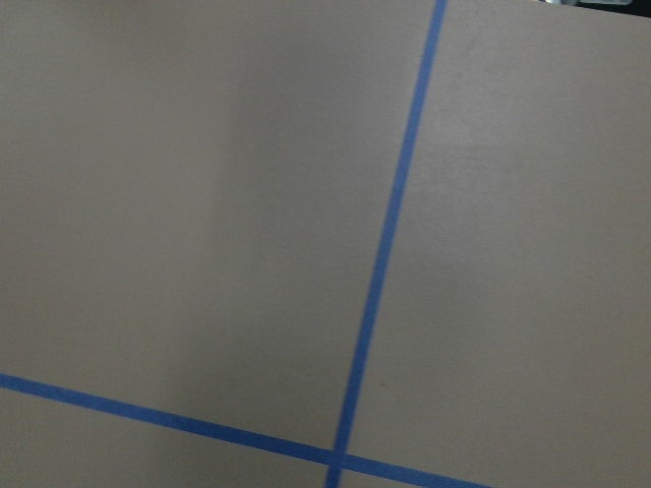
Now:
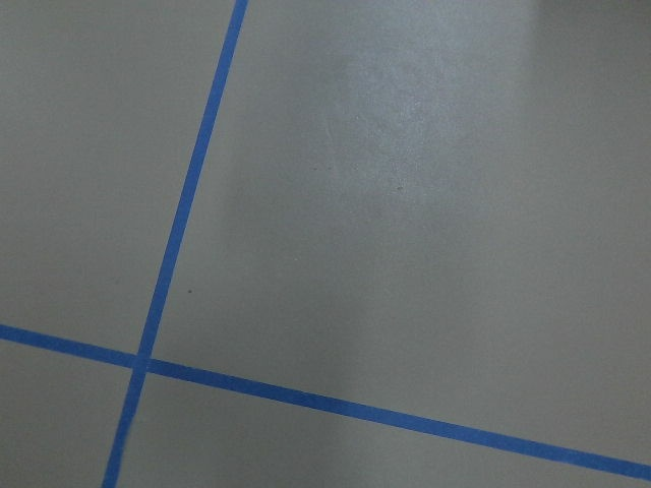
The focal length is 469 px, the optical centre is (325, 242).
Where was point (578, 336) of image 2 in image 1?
out of view
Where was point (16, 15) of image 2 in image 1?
[147, 91]
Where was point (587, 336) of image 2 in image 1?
out of view
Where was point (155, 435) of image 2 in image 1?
out of view
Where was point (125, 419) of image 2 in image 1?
out of view
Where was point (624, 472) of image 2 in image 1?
out of view
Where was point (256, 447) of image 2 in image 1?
out of view
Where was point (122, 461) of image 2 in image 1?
out of view
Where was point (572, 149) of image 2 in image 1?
out of view
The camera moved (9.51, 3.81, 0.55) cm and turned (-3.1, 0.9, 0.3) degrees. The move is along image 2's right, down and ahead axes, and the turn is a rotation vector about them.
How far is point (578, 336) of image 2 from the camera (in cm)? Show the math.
In image 1: out of view, so can't triangulate
Estimated depth ≈ 34.0 cm
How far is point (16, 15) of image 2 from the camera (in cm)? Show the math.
In image 1: (147, 91)
Lens distortion: small
Without the rotation = (147, 91) rotated by (3.1, -0.9, -0.3) degrees = (134, 62)
Shift in x = 134 - 16 = 118 px
Pixels from centre = 134 - 325 = -191 px
Depth = (focal length * move right - pixels from centre * move ahead) / shift = (469 * 9.51 - (-191) * 0.55) / 118 = (4460.19 - (-105.05)) / 118 = 4565.24 / 118 = 38.7 cm
